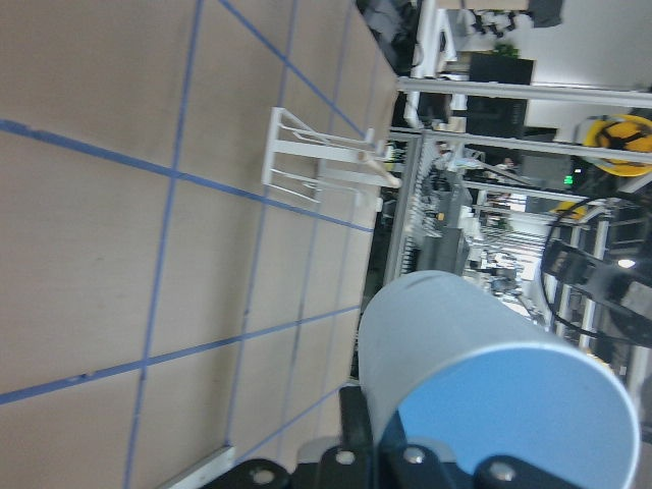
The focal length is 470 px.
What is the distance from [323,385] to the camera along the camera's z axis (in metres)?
1.294

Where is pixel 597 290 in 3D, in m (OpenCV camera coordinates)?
(0.210, 0.035, 0.368)

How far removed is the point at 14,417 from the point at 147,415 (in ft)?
0.650

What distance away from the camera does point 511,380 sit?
0.565 feet

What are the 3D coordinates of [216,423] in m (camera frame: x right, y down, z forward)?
(-0.188, 0.296, 0.790)

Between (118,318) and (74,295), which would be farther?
(118,318)

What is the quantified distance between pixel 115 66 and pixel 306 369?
2.741ft

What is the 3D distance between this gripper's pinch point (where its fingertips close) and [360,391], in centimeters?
1.3

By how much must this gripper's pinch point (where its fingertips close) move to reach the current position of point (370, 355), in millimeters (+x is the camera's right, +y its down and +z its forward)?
(2, -20, 1)

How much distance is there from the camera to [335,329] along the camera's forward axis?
1306 mm

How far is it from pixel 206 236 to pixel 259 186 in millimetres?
155

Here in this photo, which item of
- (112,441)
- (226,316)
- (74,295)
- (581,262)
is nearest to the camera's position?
(581,262)

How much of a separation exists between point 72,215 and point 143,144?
11.7 centimetres

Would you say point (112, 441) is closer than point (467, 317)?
No

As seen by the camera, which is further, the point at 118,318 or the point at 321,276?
the point at 321,276

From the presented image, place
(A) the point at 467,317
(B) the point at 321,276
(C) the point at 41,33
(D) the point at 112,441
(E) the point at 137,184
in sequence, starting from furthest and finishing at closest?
(B) the point at 321,276
(D) the point at 112,441
(E) the point at 137,184
(C) the point at 41,33
(A) the point at 467,317

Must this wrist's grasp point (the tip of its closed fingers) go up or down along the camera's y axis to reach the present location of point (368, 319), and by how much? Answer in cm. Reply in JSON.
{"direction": "up", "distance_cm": 2.9}

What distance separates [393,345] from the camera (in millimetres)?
149

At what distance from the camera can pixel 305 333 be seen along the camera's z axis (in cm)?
109.7

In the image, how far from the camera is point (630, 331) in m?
0.367

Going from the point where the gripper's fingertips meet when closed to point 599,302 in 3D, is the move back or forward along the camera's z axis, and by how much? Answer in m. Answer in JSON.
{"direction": "forward", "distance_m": 0.209}

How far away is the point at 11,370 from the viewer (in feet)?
1.406

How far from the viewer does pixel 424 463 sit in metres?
0.110

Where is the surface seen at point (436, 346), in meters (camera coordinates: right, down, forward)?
(0.030, 0.028, 0.132)

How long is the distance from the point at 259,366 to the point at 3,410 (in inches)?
20.01

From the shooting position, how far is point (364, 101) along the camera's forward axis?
1.202 m

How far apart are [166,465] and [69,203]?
1.380 feet
